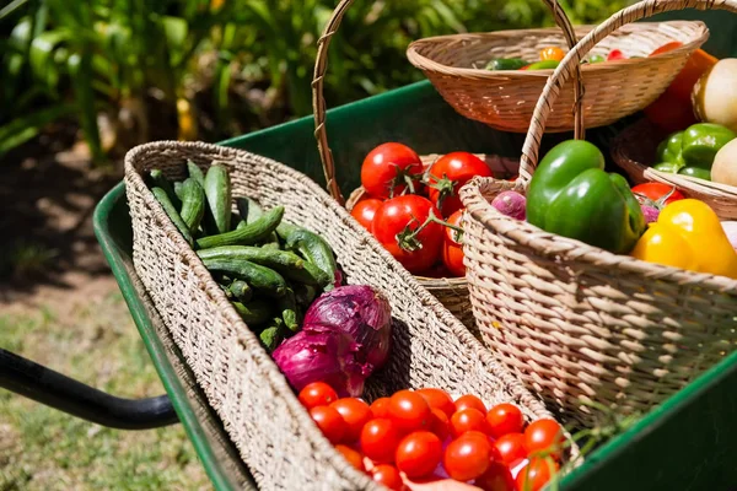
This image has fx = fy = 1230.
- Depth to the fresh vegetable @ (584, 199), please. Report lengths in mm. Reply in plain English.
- The fresh vegetable @ (584, 199) is at a depth of 909 mm.
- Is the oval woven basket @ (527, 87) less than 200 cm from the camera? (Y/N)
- Y.
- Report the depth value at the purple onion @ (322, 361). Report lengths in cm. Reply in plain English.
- The purple onion @ (322, 361) has a depth from the camera of 99.8 cm.
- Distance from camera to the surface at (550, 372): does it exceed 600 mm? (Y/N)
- Y.
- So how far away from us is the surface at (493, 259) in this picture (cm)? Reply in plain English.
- The distance from the camera to the surface at (493, 259) is 94.0 cm.
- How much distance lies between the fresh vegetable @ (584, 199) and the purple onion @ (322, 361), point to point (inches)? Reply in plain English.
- Measured in 3D, the distance from the fresh vegetable @ (584, 199) to the purple onion @ (322, 361) is 9.9 in.
